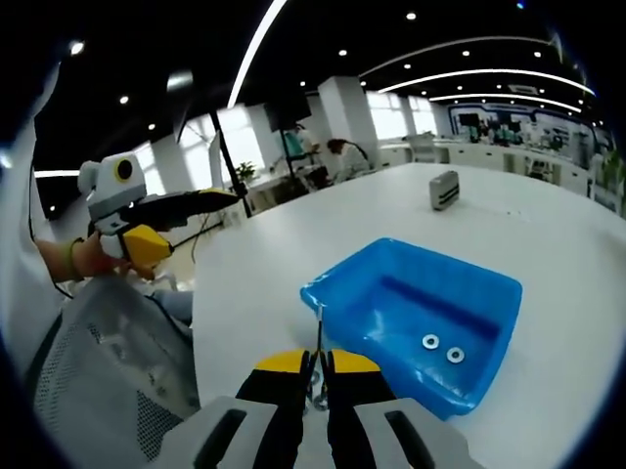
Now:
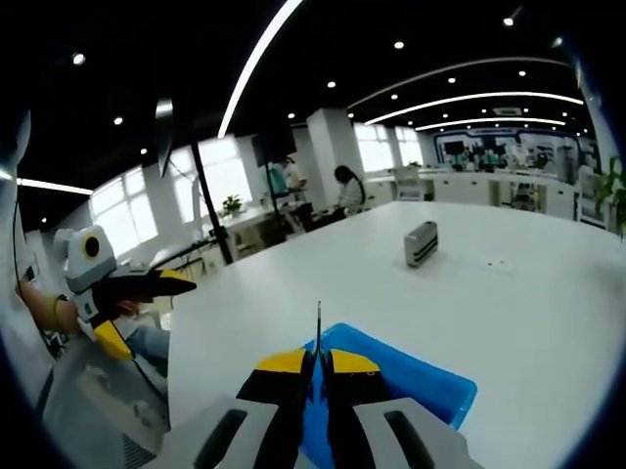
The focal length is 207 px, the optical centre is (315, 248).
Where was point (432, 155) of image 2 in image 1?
[447, 127]
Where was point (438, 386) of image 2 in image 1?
[486, 291]
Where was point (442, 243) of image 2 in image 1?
[463, 193]
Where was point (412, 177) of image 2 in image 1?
[427, 145]
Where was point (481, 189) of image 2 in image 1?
[496, 160]
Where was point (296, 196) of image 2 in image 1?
[312, 160]
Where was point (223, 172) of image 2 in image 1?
[235, 140]
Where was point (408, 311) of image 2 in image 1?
[439, 243]
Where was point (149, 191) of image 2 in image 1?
[158, 164]
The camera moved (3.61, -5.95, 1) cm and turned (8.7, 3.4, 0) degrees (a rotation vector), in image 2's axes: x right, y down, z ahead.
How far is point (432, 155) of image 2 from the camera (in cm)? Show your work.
Match in image 1: (447, 127)
Lens distortion: too large to triangulate
Depth ≈ 530.1 cm
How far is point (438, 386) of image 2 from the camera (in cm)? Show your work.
Match in image 1: (486, 291)
Lens distortion: too large to triangulate
Depth ≈ 12.3 cm
